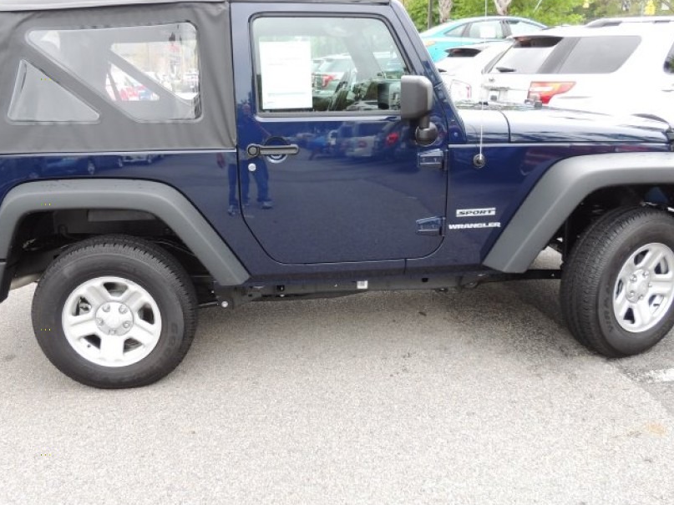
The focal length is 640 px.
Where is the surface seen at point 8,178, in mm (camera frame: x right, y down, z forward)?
(-1534, -347, 2906)

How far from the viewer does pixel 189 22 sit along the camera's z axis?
2.93m

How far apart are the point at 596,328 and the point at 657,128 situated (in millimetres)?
1151

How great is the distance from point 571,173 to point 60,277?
2.58 meters

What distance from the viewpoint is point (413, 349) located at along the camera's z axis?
12.3 ft

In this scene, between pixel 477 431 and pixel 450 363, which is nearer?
pixel 477 431

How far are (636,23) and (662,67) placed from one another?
1.87 ft

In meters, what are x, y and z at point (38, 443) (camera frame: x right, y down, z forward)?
(-1.33, 0.85, 2.81)

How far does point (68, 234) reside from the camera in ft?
11.2

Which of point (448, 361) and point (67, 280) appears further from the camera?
point (448, 361)

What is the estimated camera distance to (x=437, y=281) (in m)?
3.60

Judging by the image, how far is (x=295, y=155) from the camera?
3.07 m

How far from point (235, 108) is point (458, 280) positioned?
61.3 inches

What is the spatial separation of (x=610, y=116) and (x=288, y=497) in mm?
2797

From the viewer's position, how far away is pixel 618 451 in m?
2.81

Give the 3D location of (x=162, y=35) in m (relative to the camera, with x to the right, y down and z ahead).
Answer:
(-0.82, -1.02, 2.95)

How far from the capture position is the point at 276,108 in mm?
3040

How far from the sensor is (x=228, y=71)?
2974 mm

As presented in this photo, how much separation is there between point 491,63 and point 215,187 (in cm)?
635

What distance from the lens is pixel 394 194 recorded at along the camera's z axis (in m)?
3.25
